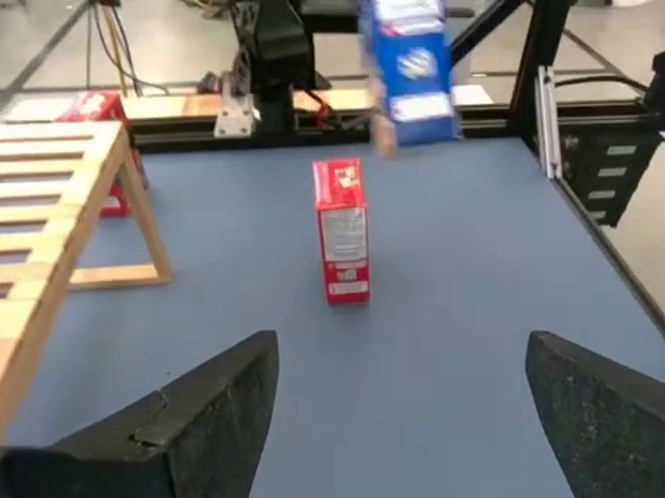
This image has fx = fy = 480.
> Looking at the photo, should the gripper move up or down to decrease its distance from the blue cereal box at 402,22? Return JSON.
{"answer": "up"}
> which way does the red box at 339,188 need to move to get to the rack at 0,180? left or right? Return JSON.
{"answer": "left"}
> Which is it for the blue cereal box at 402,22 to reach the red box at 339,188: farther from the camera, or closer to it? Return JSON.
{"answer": "farther"}
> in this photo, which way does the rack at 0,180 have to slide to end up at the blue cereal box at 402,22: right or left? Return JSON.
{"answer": "right"}
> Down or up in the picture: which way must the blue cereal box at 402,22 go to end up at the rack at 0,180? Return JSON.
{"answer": "down"}
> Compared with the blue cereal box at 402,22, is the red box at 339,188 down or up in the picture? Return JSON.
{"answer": "down"}
